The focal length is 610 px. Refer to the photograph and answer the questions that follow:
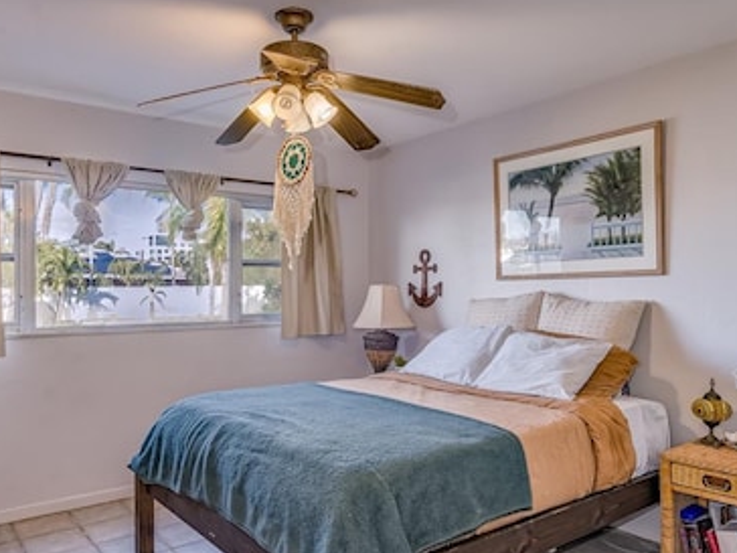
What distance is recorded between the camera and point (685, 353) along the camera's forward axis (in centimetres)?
319

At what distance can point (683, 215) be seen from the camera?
3.23 m

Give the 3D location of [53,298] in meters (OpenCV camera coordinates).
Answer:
(-1.95, 0.14, 3.69)

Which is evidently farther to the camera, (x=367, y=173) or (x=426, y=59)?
(x=367, y=173)

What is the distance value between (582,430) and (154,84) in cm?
286

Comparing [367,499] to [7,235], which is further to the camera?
[7,235]

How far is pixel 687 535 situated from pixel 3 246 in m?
3.97

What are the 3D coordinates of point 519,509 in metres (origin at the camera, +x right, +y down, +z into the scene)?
(0.56, 0.88, 2.25)

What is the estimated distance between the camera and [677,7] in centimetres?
270

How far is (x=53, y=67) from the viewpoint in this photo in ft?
10.5

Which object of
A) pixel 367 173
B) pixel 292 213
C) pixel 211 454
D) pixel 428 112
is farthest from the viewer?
pixel 367 173

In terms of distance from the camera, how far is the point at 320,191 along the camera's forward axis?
476 centimetres

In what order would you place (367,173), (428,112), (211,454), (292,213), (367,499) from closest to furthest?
1. (367,499)
2. (211,454)
3. (292,213)
4. (428,112)
5. (367,173)

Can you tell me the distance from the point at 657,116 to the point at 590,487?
1.98 m

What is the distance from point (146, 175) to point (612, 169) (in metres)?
2.85

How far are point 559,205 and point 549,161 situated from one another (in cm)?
28

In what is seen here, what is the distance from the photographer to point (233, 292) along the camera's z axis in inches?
173

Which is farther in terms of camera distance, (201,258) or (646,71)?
(201,258)

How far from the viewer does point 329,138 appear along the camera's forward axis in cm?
463

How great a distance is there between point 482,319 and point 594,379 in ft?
3.35

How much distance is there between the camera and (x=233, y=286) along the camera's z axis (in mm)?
4402

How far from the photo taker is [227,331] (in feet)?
14.2

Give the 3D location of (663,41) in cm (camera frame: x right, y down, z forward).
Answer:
(139, -110, 305)
